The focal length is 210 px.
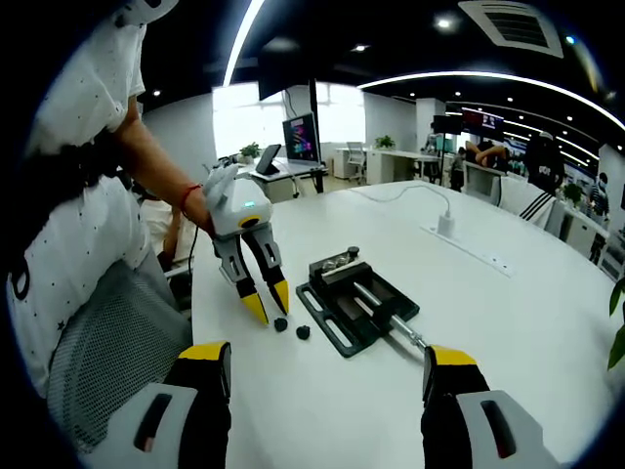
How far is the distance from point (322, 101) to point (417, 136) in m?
2.867

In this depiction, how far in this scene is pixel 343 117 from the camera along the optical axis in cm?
438.2

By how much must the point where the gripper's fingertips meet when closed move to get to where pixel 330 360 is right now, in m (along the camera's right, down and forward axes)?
(0.006, 0.073, 0.099)

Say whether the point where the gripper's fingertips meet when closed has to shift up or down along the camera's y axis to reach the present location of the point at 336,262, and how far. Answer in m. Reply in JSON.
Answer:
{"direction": "up", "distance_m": 0.040}

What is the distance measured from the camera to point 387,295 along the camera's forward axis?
0.925 feet

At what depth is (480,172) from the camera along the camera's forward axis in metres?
1.327

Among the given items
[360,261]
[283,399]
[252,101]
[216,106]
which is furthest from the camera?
[252,101]

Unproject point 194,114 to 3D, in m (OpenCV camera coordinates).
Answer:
(-2.574, -2.709, 2.948)

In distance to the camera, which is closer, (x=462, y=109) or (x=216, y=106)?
(x=462, y=109)

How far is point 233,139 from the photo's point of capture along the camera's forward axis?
360.8cm

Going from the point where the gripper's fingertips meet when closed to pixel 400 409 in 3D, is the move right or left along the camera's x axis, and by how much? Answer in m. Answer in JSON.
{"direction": "right", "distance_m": 0.079}

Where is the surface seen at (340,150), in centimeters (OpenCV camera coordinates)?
(40.5, -216.7, 422.9)

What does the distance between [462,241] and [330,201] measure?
47.8 centimetres

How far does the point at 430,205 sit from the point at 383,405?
71.8cm

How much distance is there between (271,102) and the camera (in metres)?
3.621

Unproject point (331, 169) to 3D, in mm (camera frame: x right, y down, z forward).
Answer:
(228, -1906, 4740)

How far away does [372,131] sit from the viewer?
15.908 feet

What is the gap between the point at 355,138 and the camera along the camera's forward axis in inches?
186.67

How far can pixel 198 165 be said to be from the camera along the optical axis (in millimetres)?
3458

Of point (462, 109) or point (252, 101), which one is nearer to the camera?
point (462, 109)

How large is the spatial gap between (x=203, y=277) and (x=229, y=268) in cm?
18.7

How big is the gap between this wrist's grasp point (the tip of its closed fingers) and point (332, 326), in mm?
151

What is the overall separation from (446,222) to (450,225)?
13mm

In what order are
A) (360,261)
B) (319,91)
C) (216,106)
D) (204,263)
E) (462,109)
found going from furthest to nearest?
(319,91)
(216,106)
(462,109)
(204,263)
(360,261)

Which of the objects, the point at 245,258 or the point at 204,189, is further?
the point at 245,258

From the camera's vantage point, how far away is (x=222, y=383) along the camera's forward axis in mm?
92

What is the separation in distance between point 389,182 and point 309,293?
3.936m
